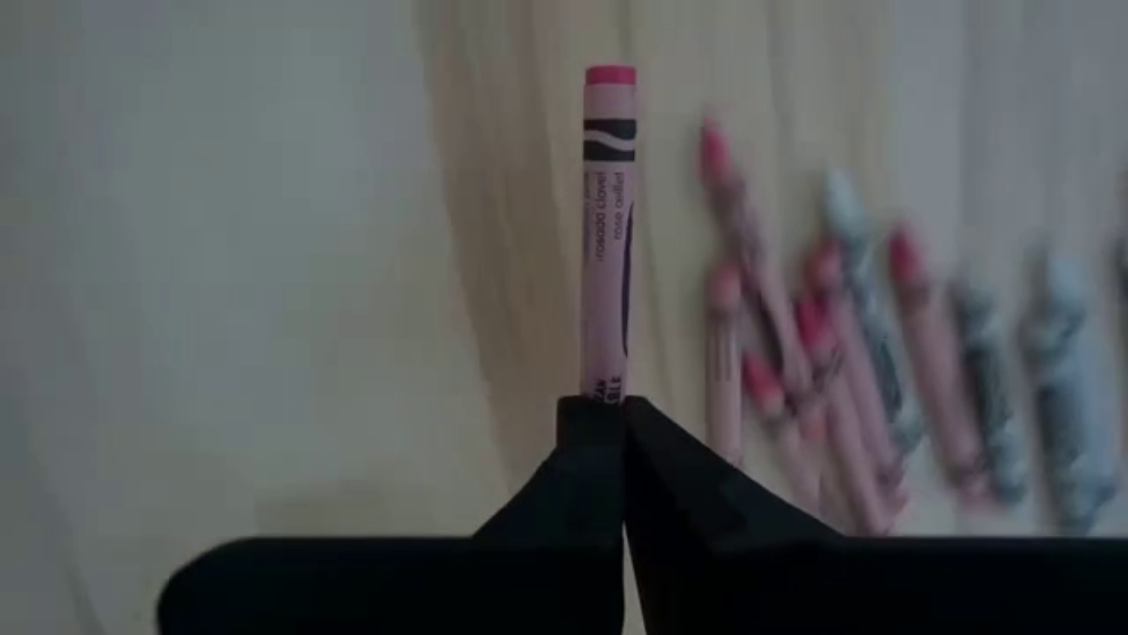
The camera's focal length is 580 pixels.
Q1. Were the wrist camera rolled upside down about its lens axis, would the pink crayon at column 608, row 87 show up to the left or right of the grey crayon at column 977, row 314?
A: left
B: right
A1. B

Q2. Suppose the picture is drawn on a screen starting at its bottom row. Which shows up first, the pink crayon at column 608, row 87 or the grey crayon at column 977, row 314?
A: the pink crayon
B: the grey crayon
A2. B

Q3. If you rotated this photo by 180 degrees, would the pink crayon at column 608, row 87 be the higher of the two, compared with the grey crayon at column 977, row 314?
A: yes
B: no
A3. B

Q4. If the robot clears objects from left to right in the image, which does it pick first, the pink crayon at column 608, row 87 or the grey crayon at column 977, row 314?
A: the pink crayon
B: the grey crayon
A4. A

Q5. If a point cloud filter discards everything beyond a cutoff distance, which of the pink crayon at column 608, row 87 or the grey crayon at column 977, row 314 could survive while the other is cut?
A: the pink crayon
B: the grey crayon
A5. A

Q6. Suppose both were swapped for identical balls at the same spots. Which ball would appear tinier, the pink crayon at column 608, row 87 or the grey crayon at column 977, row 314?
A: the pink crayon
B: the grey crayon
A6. B

